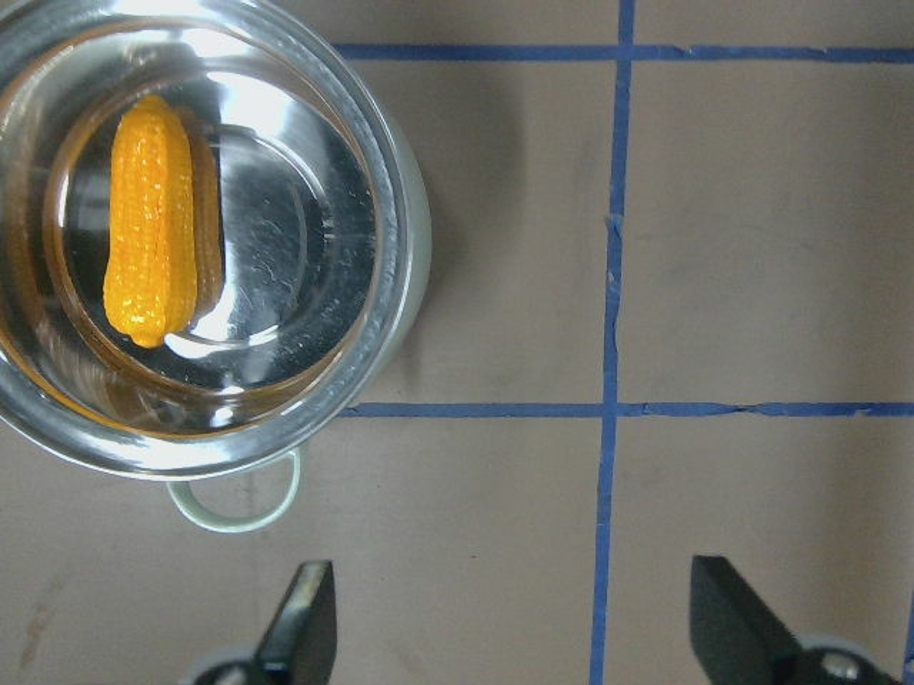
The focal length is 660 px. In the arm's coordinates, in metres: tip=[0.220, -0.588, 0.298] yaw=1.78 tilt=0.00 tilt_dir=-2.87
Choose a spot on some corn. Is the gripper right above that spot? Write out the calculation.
Corn: pixel (150, 277)
Going straight down, the gripper lands at: (479, 387)
Gap right in the picture: about -0.180 m
Gap up in the picture: about 0.079 m
Picture right, in the arm's axes = (cos(yaw), sin(yaw)) = (cos(1.78), sin(1.78)) = (-0.208, 0.978)
Picture up, in the arm's axes = (-sin(yaw), cos(yaw)) = (-0.978, -0.208)
Move = gap right * picture right + gap up * picture up = -0.180 * (-0.208, 0.978) + 0.079 * (-0.978, -0.208) = (-0.040, -0.192) m
Goal = tip + move = (0.220, -0.588) + (-0.040, -0.192) = (0.180, -0.780) m
Length of the move = sqrt((-0.040)^2 + (-0.192)^2) = 0.196 m
Lined up (within 0.02 m)? 0.196 >= 0.02, so no
